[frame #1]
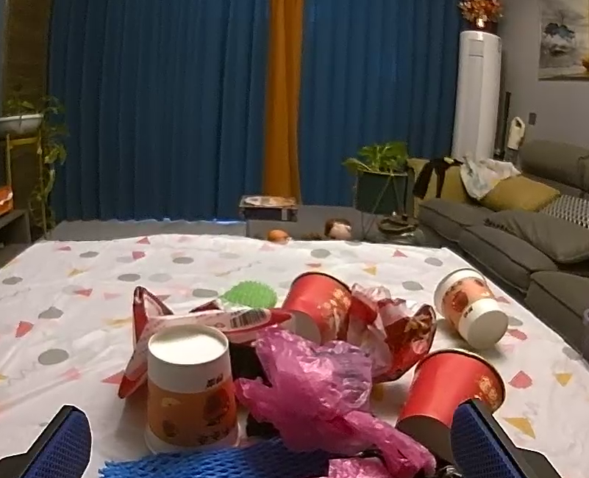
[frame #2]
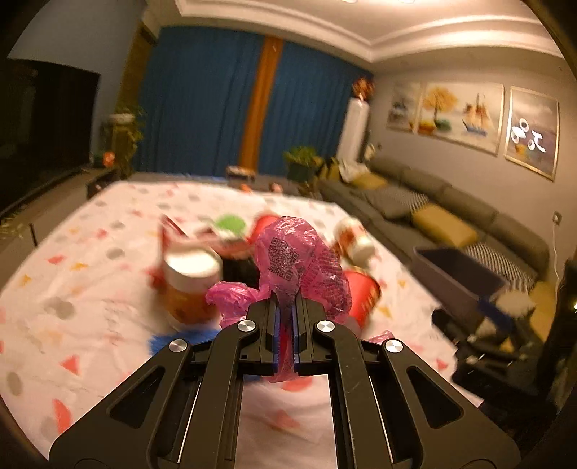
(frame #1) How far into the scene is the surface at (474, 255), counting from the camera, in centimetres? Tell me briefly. Close to 207 cm.
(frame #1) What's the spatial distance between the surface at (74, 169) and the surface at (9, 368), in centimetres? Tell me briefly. Approximately 318 cm.
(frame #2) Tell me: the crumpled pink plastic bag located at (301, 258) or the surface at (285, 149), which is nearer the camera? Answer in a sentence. The crumpled pink plastic bag located at (301, 258) is in front.
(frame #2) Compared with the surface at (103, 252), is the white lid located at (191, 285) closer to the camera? yes
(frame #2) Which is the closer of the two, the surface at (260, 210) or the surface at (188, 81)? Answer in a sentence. The surface at (260, 210) sits closer.
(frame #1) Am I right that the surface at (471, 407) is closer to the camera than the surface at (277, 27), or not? yes
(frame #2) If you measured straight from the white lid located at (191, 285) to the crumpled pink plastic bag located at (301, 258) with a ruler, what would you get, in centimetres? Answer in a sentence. The distance is about 13 cm.
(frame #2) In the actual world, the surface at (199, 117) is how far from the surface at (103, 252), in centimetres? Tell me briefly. Straight line: 304 cm.
